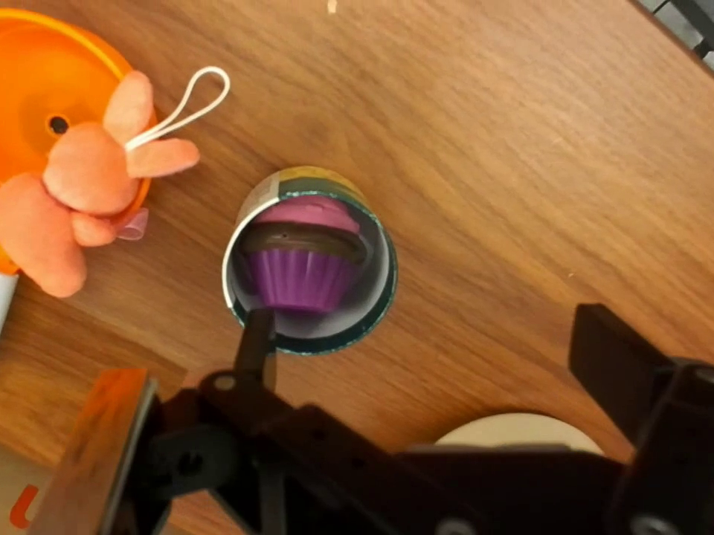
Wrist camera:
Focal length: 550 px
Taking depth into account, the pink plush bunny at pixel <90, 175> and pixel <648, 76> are 24 cm apart.
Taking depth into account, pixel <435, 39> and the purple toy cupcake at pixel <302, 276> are 12 cm apart.
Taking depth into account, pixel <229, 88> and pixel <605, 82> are 17 cm apart.
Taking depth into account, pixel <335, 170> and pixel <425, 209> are 5 cm apart.
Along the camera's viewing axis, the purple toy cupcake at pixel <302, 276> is 20 cm out.
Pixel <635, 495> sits 8 cm from the camera.
